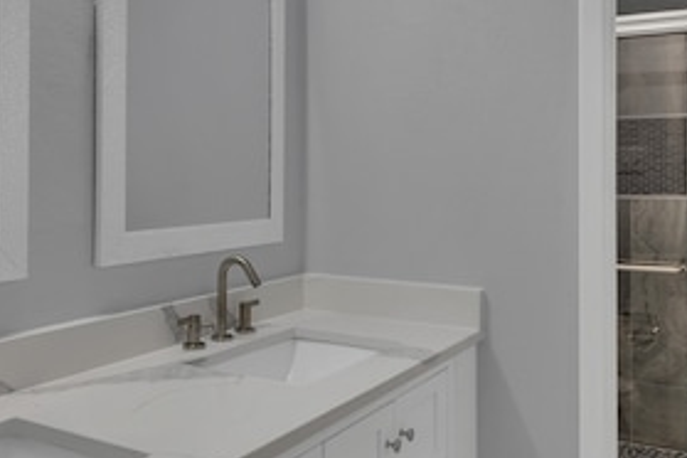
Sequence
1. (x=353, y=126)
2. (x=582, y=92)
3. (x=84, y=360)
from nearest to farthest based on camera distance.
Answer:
(x=84, y=360) → (x=582, y=92) → (x=353, y=126)

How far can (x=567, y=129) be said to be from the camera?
6.44 ft

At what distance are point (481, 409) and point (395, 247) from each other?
0.48m

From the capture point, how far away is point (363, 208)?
7.46 feet

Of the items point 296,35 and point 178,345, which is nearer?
point 178,345

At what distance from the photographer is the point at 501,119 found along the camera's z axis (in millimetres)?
2052

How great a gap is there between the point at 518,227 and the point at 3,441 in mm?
1294

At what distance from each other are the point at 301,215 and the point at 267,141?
28cm

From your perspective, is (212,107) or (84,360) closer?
(84,360)

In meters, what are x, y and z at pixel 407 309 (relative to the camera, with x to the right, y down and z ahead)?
(0.17, 0.21, 2.20)

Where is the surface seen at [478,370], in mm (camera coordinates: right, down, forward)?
(351, 365, 2130)

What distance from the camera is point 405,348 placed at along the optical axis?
1864 millimetres

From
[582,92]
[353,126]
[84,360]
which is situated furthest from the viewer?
[353,126]

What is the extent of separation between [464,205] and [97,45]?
3.35 feet

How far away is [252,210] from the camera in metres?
2.14

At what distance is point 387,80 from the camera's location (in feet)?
7.24

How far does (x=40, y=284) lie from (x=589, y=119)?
130 cm

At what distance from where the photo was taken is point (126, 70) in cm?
173

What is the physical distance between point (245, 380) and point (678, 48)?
263cm

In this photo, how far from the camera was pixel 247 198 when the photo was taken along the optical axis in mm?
2129

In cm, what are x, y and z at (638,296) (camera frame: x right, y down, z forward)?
(126, 28, 349)

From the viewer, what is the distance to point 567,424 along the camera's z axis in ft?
6.63
